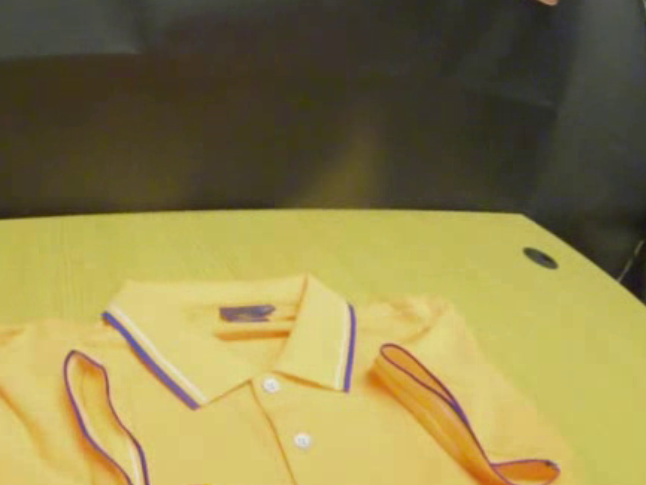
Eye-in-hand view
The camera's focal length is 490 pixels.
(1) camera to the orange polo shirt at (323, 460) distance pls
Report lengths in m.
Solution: 0.227 m
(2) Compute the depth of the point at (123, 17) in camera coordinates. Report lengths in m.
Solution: 0.387 m
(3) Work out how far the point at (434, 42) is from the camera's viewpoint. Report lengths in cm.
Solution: 55.7 cm
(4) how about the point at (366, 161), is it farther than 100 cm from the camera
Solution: no
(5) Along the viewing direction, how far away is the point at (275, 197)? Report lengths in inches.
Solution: 22.5 in
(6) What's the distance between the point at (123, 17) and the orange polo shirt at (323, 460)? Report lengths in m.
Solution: 0.442 m
